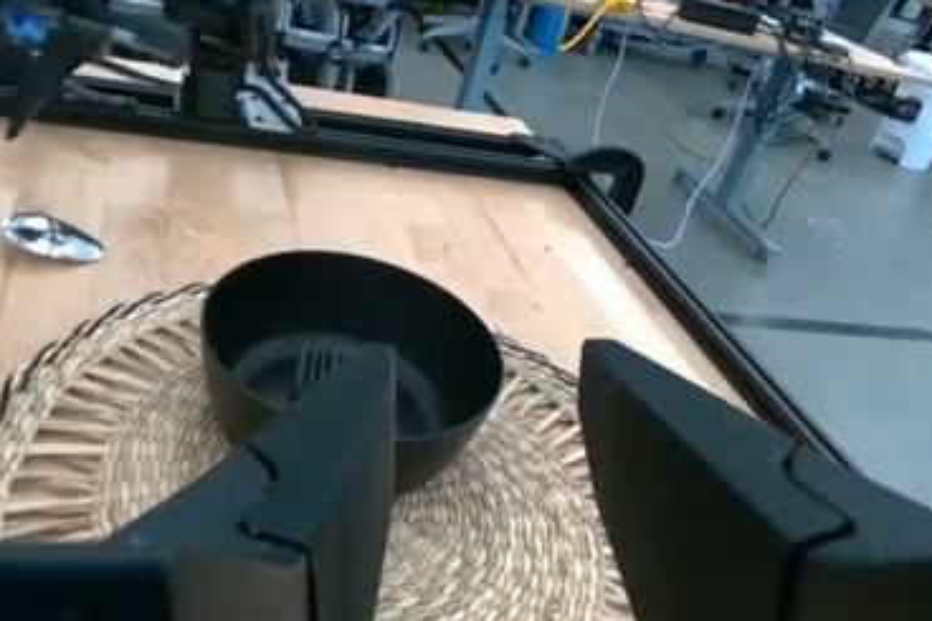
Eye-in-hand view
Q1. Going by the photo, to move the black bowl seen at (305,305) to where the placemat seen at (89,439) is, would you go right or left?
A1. left

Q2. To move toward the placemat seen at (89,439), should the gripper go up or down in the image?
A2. down

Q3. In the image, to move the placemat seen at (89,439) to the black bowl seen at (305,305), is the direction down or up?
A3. up

